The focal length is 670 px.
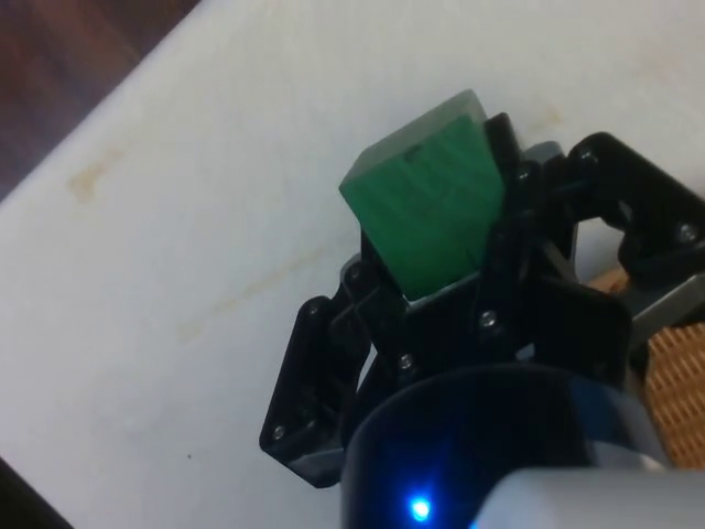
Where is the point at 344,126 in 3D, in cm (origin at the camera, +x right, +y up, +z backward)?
(-0.6, 8.7, -38.6)

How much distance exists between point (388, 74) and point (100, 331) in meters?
0.283

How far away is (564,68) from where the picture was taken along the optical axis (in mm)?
348

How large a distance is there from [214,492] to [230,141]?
29.3 centimetres

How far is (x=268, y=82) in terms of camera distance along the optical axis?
38.4cm

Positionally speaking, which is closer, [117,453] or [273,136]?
[273,136]

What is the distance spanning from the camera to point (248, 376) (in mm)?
483

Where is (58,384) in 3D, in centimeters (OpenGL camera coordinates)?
(-23.0, -8.4, -52.5)

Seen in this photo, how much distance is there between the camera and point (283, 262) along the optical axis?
0.435 metres

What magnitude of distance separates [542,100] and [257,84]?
0.159 m

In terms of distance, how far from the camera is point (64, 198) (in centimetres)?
44.8

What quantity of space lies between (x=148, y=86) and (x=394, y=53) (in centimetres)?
14.9

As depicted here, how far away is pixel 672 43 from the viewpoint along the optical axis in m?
0.332

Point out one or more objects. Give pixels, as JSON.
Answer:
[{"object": "green block", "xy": [429, 195]}]

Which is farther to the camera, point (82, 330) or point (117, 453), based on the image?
point (117, 453)

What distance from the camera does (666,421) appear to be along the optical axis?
1.360ft

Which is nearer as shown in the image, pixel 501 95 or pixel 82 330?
pixel 501 95

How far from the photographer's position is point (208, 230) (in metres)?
0.436
